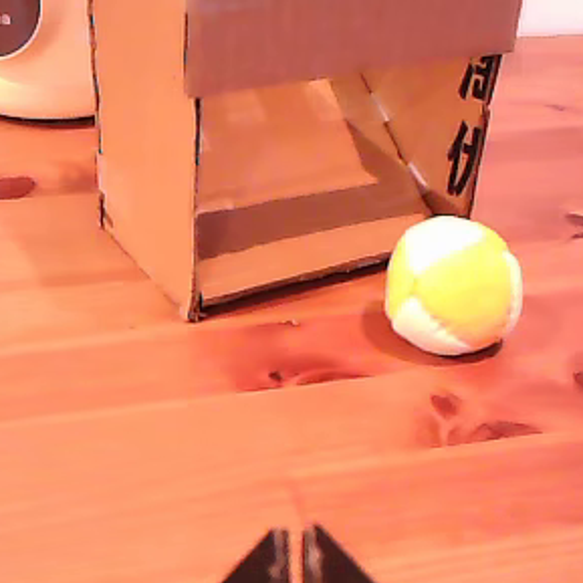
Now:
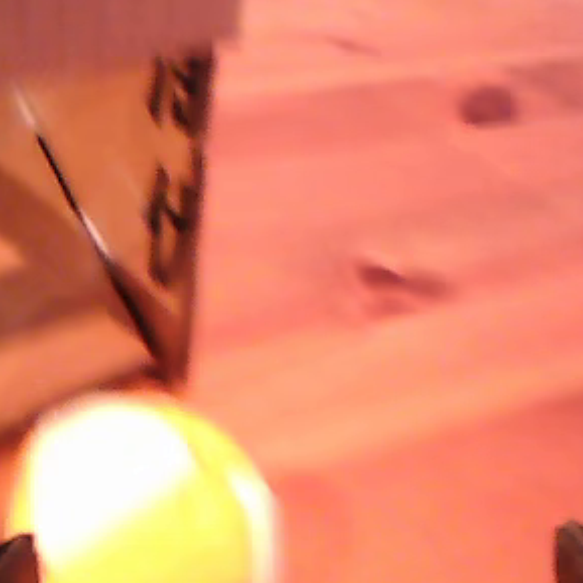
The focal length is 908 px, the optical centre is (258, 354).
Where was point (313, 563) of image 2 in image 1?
[539, 328]
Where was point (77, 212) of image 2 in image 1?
[405, 162]
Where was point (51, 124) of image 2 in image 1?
[394, 115]
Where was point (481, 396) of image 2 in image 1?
out of view
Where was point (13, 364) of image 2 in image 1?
[368, 236]
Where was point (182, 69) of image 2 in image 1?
[482, 65]
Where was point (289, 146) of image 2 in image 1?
[517, 157]
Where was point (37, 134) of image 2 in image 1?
[385, 122]
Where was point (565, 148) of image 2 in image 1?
out of view
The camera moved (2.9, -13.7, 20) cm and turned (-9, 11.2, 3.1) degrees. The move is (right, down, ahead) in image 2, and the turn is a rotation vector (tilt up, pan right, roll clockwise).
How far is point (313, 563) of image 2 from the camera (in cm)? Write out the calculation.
Same point in image 1: (539, 328)
Lens distortion: small
Without the rotation = (539, 328) rotated by (9, -11.2, -3.1) degrees = (351, 177)
Shift in y = 177 − 563 = -386 px
Pixels from centre = 177 − 354 = -177 px
Depth = (focal length × move down − pixels from centre × move ahead) / shift = (908 × (-13.7) − (-177) × 20) / (-386) = (-12439.6 − (-3540)) / (-386) = -8899.6 / (-386) = 23.1 cm
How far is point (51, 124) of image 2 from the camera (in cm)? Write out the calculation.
Same point in image 1: (394, 115)
Lens distortion: small
Without the rotation = (394, 115) rotated by (9, -11.2, -3.1) degrees = (200, -45)
Shift in y = -45 − 124 = -169 px
Pixels from centre = -45 − 354 = -399 px
Depth = (focal length × move down − pixels from centre × move ahead) / shift = (908 × (-13.7) − (-399) × 20) / (-169) = (-12439.6 − (-7980)) / (-169) = -4459.6 / (-169) = 26.4 cm
